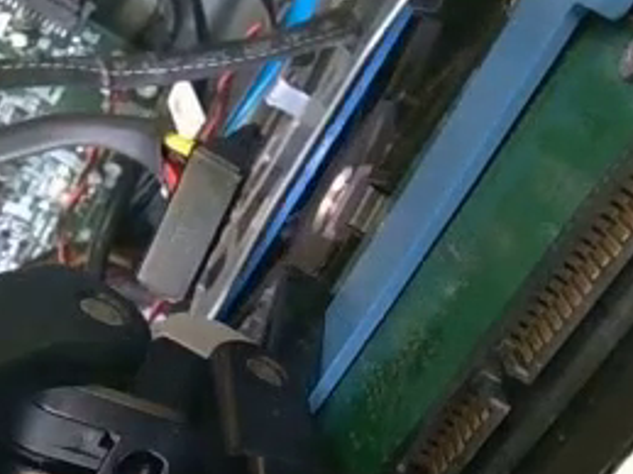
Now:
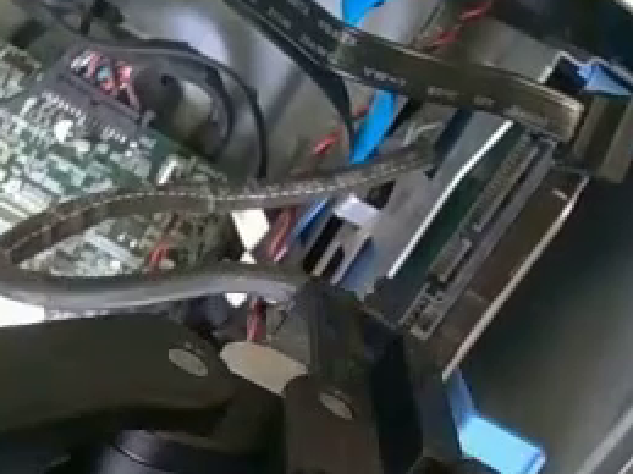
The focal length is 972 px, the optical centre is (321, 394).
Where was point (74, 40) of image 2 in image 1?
out of view
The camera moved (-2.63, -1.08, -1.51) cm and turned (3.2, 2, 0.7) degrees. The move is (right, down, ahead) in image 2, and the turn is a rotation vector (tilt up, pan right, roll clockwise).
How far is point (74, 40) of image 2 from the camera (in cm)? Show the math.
In image 1: out of view, so can't triangulate
Estimated depth ≈ 29.7 cm
